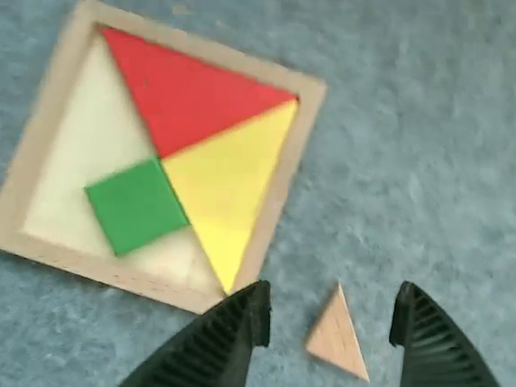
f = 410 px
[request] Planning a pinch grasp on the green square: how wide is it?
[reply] 34 mm
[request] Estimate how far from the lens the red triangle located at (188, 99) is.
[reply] 185 mm
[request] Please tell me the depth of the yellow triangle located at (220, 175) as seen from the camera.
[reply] 185 mm
